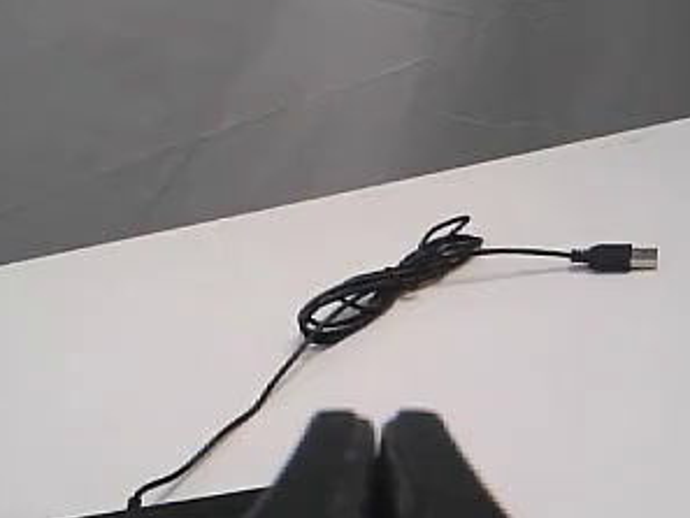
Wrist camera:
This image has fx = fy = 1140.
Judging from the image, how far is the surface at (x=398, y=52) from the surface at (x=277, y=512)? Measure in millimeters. Around 989 mm.
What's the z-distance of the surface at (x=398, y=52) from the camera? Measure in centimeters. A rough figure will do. That's 106 cm.
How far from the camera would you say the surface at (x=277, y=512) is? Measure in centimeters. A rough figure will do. It's roughly 9 cm from the lens.
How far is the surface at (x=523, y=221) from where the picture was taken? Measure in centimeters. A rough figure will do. About 59 cm from the camera.
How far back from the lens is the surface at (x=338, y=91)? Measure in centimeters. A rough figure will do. 107 cm or so.
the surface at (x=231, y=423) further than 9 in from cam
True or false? True
